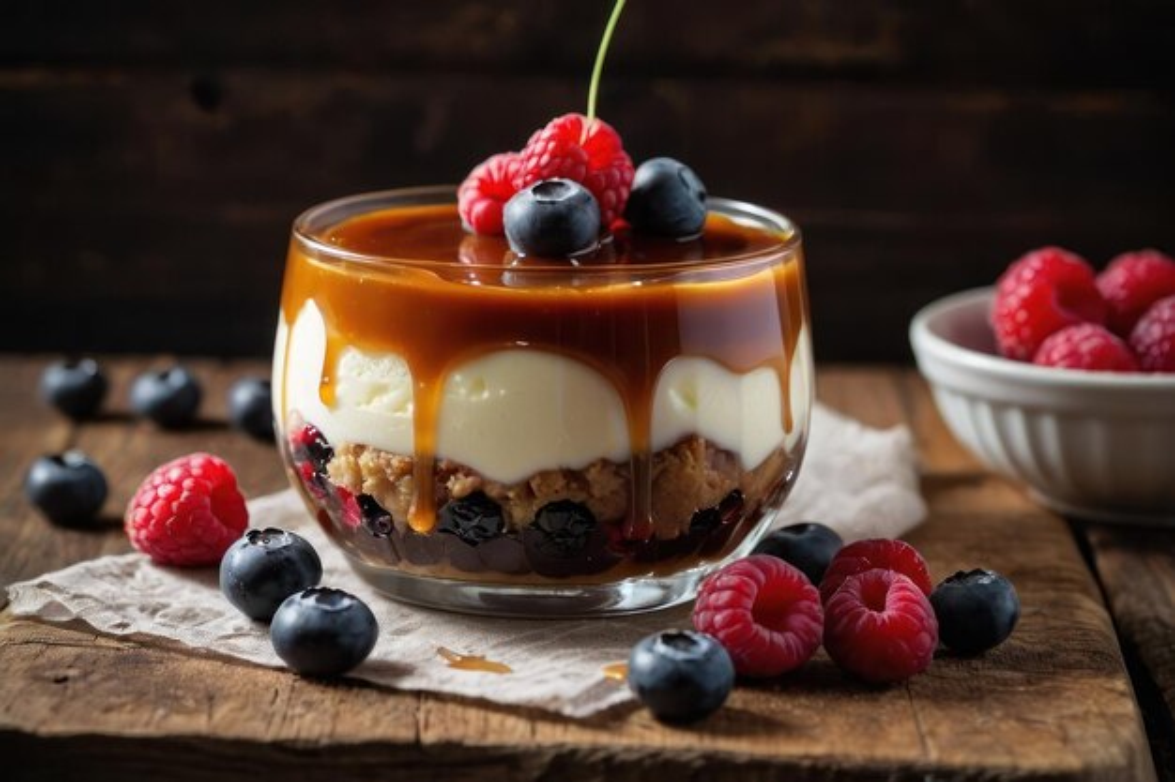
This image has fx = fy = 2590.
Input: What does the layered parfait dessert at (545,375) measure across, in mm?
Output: 84
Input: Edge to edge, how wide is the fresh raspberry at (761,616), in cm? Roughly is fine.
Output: 2
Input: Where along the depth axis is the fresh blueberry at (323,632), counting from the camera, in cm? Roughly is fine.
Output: 39
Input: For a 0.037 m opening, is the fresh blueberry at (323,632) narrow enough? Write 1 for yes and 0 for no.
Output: 1
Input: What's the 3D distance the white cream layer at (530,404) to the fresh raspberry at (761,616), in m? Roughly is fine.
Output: 0.05
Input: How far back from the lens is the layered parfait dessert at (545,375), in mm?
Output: 399
